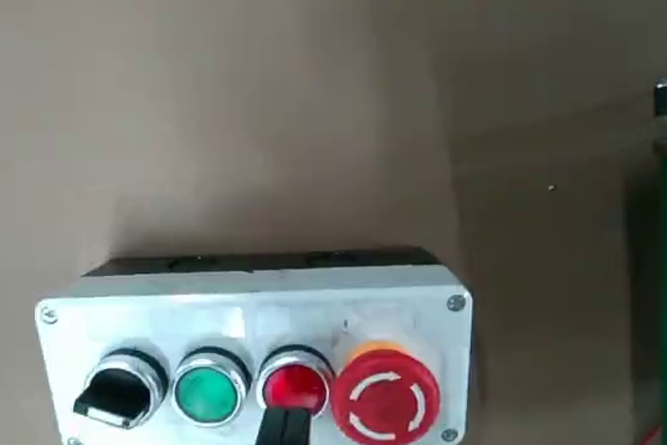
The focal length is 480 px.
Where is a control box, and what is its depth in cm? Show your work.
Position in the image: (170, 351)
Endpoints: (45, 360), (469, 346)
Size in the image = √((469 − 45)² + (360 − 346)²) = 424 px
Actual size ≈ 16.8 cm
Distance from the camera = focal length × actual size ÷ size in the image = 480 × 16.8 ÷ 424 = 19.0 cm
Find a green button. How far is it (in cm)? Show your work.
Position in the image: (206, 397)
Endpoints: (186, 374), (228, 416)
Size in the image = √((228 − 186)² + (416 − 374)²) = 59 px
Actual size ≈ 2.3 cm
Distance from the camera = focal length × actual size ÷ size in the image = 480 × 2.3 ÷ 59 = 18.7 cm
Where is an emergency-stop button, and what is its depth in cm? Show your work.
Position in the image: (385, 393)
Endpoints: (332, 399), (439, 399)
Size in the image = 439 − 332 = 107 px
Actual size ≈ 3.8 cm
Distance from the camera = focal length × actual size ÷ size in the image = 480 × 3.8 ÷ 107 = 17.0 cm
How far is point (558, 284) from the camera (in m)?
0.248
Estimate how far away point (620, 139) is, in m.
0.228
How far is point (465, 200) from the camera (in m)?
0.237
